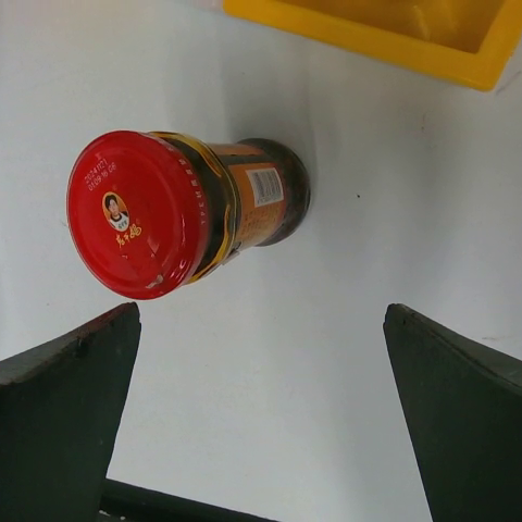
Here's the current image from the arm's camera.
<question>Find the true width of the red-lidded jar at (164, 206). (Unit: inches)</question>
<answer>2.3 inches</answer>
